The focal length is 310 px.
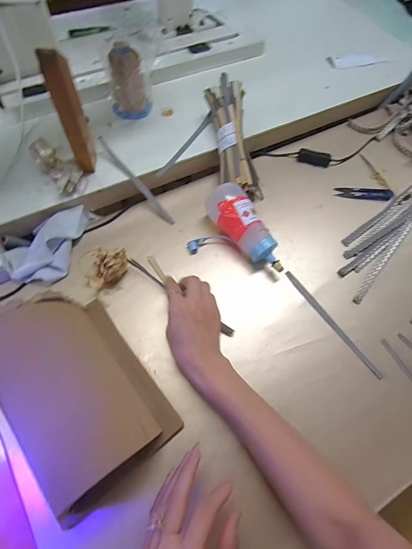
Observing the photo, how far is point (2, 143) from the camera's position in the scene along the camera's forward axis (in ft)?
1.725

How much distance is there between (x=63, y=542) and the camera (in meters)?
0.339

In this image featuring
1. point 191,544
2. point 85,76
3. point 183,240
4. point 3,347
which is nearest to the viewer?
point 191,544

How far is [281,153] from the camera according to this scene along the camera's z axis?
0.599 meters

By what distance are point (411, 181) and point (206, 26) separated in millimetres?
550

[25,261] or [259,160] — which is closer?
[25,261]

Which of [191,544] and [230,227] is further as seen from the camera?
[230,227]

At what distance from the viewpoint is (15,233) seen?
484 mm

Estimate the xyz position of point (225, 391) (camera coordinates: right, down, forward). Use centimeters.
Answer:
(2.3, 13.8, 36.8)

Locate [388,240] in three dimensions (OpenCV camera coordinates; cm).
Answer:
(29.8, -5.5, 51.3)

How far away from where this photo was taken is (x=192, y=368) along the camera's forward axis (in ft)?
1.236

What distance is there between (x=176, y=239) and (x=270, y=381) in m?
0.257

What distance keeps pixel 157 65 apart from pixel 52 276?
1.521 ft

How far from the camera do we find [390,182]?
577mm

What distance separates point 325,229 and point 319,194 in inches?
2.98

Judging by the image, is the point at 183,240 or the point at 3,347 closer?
the point at 3,347

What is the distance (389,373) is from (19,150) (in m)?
0.676

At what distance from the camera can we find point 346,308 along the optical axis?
18.36 inches

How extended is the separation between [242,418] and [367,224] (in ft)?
1.251

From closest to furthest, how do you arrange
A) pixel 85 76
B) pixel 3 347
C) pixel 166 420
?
pixel 3 347 < pixel 166 420 < pixel 85 76

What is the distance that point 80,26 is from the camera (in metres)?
0.689

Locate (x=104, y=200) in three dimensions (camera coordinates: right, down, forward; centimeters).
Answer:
(-16.8, -12.3, 52.1)

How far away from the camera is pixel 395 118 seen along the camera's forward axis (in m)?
0.644
